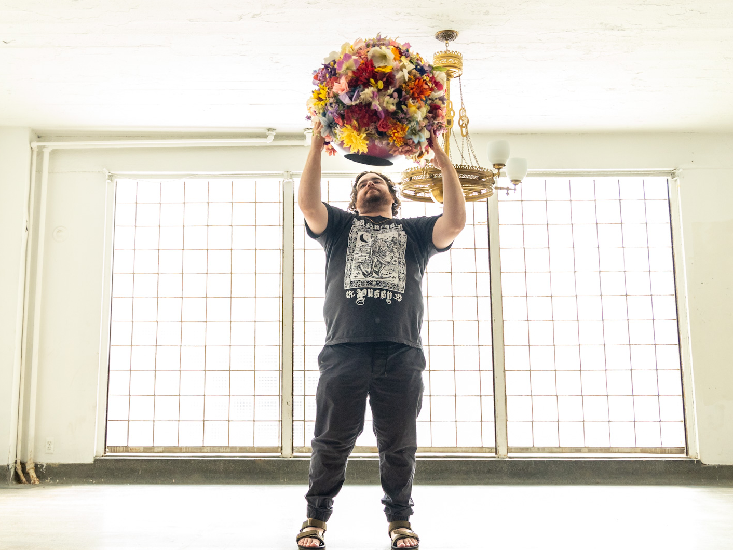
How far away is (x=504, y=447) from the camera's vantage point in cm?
545

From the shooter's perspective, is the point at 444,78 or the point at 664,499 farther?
the point at 664,499

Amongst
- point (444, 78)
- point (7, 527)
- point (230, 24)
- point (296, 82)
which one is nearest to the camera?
point (444, 78)

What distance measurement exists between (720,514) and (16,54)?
5035 millimetres

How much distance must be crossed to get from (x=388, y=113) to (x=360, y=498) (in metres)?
2.78

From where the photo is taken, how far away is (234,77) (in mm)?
4740

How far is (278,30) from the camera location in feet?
13.6

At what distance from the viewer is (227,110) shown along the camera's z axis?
5.27m

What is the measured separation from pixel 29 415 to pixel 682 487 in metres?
5.00

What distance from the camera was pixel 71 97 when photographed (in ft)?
16.2

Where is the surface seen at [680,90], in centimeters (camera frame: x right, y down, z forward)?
(225, -133, 512)

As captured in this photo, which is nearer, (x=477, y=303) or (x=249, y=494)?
(x=249, y=494)

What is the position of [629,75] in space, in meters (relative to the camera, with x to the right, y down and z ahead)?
(1.81, -1.38, 4.88)

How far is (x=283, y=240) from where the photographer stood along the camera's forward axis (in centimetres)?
566

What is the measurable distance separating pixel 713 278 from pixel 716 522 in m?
2.67

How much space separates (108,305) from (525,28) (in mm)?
3754

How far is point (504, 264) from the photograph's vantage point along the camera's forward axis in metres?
5.86

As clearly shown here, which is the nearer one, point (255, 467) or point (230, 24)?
point (230, 24)

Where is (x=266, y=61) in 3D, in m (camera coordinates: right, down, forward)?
(-0.67, -1.43, 4.54)

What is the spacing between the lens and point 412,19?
4049mm

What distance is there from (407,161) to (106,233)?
3.64 meters

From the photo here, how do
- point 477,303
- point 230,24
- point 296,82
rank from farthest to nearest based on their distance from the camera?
point 477,303 → point 296,82 → point 230,24

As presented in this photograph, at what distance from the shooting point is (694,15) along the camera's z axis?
4111mm
